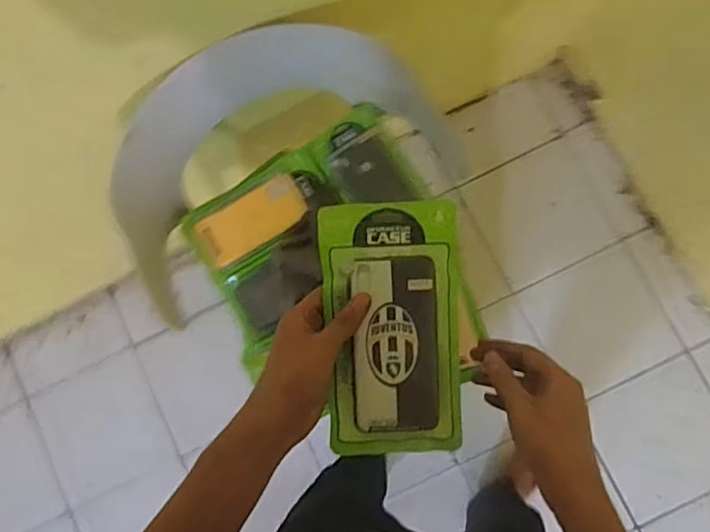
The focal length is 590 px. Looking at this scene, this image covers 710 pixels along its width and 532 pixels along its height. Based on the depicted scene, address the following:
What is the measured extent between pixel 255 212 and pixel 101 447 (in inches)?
34.77

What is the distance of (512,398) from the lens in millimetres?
457

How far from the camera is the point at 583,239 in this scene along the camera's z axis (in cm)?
141.3

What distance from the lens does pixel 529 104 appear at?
1.49 metres

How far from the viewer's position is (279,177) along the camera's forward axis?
34.10 inches

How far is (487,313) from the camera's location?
1.43 metres

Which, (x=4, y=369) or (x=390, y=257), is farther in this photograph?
(x=4, y=369)

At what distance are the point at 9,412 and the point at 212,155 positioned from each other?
852 millimetres

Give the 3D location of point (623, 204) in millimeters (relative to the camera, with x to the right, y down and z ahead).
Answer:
(631, -145, 1390)

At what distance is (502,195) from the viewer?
4.579ft

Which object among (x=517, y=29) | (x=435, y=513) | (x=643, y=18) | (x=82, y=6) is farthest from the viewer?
(x=435, y=513)

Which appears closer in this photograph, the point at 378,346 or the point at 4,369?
the point at 378,346

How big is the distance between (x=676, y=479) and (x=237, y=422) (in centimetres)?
127.6

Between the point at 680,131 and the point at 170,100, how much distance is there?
961 mm

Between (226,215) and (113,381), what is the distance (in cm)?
78.9

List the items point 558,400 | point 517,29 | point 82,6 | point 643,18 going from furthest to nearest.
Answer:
point 517,29 > point 643,18 > point 82,6 > point 558,400

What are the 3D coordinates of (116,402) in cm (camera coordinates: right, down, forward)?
(-58.3, 33.3, 142.9)

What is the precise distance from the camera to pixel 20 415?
1.41m

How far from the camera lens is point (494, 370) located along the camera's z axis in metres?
0.47

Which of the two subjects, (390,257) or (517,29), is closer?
(390,257)

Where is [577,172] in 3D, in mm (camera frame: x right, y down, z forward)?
(524, -219, 1391)

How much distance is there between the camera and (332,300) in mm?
483

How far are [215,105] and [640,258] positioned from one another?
1.05 metres
